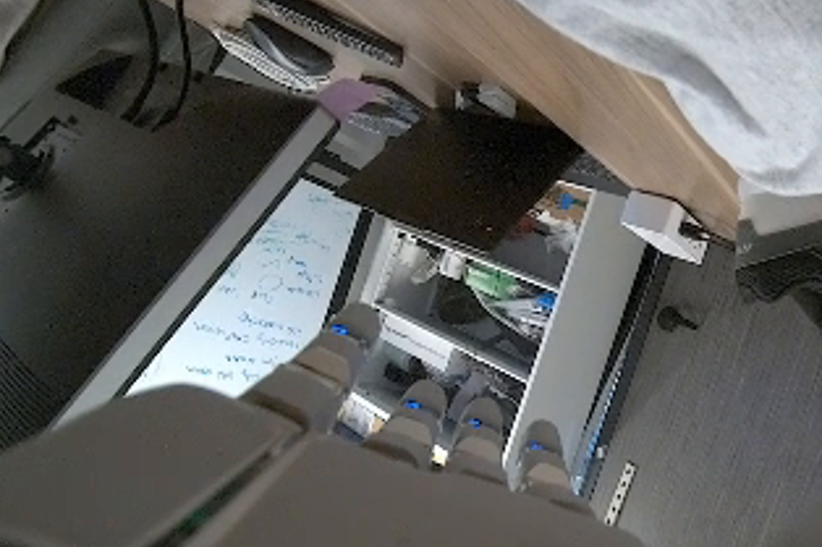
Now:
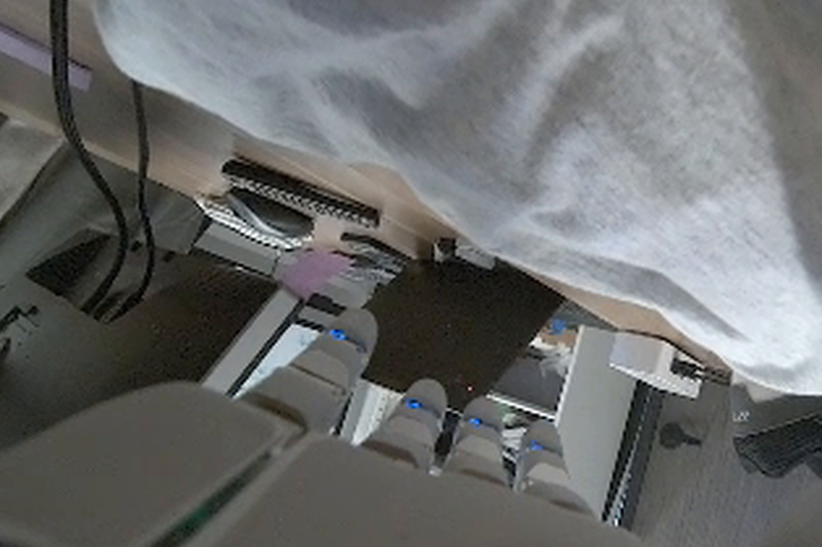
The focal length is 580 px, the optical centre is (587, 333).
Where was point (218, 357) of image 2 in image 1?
[260, 171]
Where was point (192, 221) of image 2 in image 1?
[210, 50]
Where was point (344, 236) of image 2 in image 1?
[364, 78]
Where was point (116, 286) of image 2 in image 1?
[151, 100]
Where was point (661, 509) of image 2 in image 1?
[653, 386]
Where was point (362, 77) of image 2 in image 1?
out of view
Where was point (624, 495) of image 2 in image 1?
[619, 371]
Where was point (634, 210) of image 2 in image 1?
out of view
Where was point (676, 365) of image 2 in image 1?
[684, 227]
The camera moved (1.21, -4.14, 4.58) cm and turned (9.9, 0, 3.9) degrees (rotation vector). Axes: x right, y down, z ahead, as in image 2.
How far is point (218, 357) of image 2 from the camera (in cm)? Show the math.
In image 1: (260, 171)
Lens distortion: small, but non-square pixels can throw off triangulation
Depth by eye ~ 45.7 cm
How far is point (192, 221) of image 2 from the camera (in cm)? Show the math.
In image 1: (210, 50)
Lens distortion: small, but non-square pixels can throw off triangulation
Depth by eye ~ 119.5 cm
